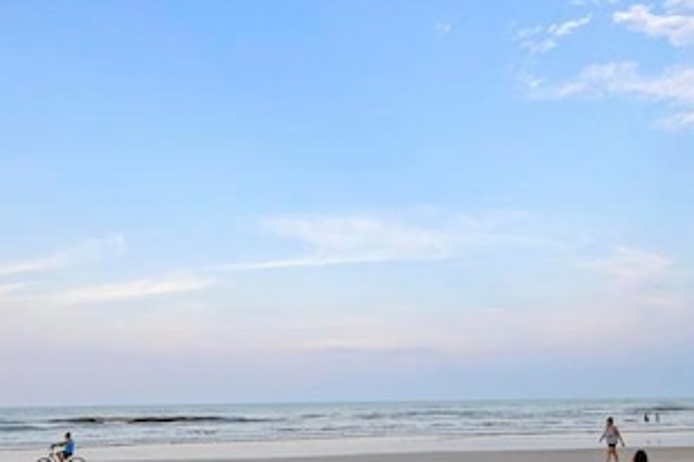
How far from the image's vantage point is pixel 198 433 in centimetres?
5598

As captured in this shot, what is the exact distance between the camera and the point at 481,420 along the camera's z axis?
68.5m

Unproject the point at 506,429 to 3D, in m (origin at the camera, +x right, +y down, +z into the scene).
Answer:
(9.86, 12.38, 54.00)

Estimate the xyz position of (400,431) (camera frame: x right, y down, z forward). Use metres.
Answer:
(3.29, 12.36, 53.15)

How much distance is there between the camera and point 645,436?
150 feet

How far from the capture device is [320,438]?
47418mm

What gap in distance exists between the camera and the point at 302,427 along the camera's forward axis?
62.8 meters

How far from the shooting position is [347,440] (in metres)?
44.3

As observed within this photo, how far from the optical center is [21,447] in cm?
4103

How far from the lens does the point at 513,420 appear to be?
68.0 meters

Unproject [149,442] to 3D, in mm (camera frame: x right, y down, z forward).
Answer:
(-10374, 11183, 45277)

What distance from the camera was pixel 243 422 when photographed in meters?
73.5
